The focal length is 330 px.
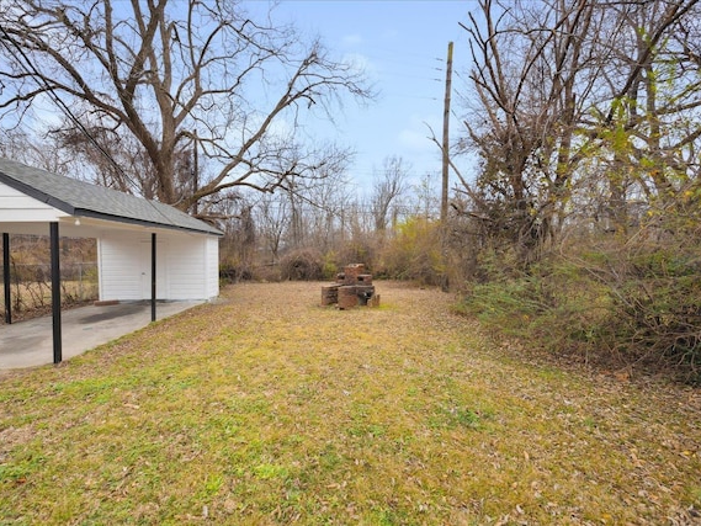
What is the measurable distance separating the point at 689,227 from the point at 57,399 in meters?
6.73

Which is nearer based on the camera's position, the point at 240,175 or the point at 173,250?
the point at 173,250

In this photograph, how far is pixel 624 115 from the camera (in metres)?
3.69

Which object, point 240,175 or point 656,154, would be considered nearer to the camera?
point 656,154

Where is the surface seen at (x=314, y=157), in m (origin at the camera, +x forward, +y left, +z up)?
(14.11, 1.56, 4.56)

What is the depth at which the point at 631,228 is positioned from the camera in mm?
4043

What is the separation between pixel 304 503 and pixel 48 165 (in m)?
19.7

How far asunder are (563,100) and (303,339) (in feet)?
21.7

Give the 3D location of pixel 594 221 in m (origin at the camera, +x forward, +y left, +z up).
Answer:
(4.53, -3.26, 0.56)

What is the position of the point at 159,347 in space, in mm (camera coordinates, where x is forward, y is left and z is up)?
(5254, 3122, -1387)

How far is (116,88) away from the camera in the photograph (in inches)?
399

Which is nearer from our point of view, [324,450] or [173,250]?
[324,450]

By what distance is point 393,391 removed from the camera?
3.63 meters

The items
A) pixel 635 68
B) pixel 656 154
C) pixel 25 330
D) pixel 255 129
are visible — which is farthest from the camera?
pixel 255 129

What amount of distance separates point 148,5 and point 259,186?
7395mm

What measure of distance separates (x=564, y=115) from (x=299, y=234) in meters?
16.4

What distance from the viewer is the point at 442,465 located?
242 cm

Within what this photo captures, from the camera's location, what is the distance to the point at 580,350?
15.4 ft

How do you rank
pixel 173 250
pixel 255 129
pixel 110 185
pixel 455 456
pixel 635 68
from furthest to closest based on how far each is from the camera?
pixel 110 185 > pixel 255 129 > pixel 173 250 > pixel 635 68 > pixel 455 456

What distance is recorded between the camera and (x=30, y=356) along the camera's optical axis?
4.76 m

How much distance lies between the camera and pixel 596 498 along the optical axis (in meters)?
2.14

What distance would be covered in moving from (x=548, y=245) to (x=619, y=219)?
1.55 meters

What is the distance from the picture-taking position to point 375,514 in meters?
1.99
